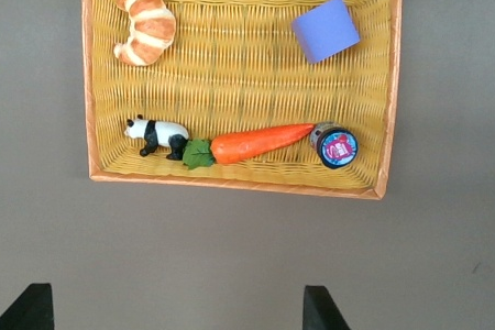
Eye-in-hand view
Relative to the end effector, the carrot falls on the right.
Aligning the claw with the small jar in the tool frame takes 16.9 centimetres to the right and 3.3 centimetres up.
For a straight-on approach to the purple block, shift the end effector 15.8 centimetres to the right and 17.8 centimetres up.
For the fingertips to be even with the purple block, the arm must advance 37.3 centimetres.
